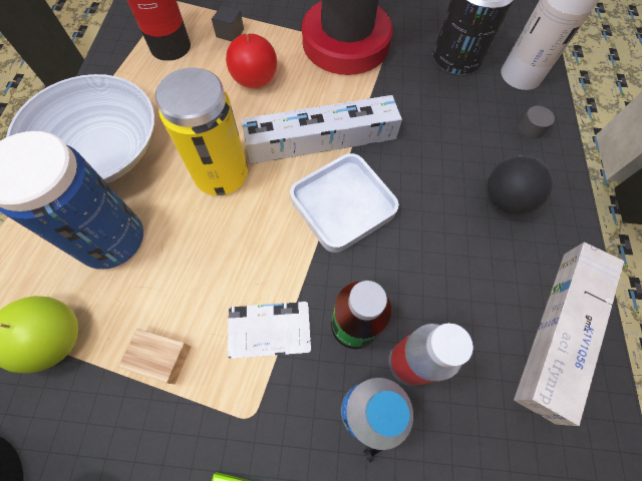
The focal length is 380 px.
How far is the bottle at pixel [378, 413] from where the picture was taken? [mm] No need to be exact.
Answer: 269
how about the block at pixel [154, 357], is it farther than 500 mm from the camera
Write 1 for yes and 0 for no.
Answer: 0
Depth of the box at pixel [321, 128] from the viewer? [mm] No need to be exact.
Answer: 461
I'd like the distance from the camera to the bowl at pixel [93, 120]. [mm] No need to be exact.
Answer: 499
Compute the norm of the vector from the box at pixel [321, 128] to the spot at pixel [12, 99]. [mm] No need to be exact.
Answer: 1864
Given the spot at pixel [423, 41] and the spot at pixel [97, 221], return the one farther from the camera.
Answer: spot at pixel [423, 41]
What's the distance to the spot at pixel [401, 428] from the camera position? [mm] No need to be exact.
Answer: 266
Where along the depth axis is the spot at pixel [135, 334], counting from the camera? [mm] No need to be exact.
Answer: 373
